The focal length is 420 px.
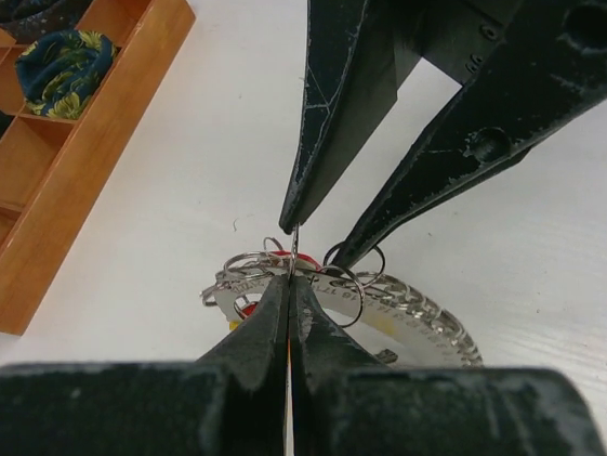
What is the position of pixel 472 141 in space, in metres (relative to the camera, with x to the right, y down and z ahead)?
(0.036, -0.019, 0.091)

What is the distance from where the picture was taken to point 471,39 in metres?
0.111

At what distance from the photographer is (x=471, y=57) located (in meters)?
0.118

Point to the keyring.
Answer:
(425, 320)

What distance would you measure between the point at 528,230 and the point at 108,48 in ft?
1.160

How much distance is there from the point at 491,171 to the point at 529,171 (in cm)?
18.7

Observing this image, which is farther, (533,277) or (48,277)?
(48,277)

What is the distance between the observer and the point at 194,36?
0.421 meters

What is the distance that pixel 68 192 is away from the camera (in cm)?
33.7

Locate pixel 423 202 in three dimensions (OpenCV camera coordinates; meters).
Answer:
(0.031, -0.007, 0.110)

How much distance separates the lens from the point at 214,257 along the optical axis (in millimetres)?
300

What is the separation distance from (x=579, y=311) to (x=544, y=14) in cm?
20.0

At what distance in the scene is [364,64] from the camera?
10.6cm

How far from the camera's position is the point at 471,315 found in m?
0.232

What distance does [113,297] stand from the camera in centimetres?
31.3

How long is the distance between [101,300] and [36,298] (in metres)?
0.060

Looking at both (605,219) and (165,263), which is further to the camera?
(165,263)

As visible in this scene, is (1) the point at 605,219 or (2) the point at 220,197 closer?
(1) the point at 605,219
